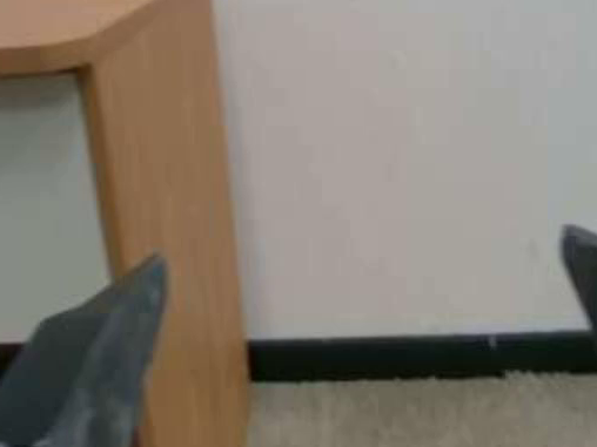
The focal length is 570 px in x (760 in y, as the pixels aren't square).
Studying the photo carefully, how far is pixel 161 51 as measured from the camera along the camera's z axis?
1.582 ft

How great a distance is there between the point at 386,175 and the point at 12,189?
461 millimetres

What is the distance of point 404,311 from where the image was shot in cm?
80.0

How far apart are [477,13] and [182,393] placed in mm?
457

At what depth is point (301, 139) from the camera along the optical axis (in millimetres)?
733

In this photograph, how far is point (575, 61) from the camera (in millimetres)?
674

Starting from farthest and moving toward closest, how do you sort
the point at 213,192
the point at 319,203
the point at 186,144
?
the point at 319,203
the point at 213,192
the point at 186,144

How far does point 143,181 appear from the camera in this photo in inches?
17.30

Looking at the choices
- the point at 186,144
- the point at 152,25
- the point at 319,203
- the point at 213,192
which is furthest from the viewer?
the point at 319,203

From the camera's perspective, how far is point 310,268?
31.10 inches

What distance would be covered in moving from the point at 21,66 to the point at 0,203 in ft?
0.288

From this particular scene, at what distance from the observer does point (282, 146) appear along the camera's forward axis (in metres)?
0.738

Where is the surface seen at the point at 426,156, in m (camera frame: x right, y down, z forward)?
(0.163, -0.063, 0.726)

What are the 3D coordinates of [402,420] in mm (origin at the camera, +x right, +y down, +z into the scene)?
(141, 199, 773)

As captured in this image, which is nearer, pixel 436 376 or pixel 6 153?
pixel 6 153

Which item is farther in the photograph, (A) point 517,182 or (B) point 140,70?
(A) point 517,182

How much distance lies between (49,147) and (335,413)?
1.695 feet

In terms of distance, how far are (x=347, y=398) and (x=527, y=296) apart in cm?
26.9

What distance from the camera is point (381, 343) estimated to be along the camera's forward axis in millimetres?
816

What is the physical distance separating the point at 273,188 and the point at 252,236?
6.0 cm

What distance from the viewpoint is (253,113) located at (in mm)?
728

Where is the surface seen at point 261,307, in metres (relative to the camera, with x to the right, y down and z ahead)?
(-0.050, 0.089, 0.815)
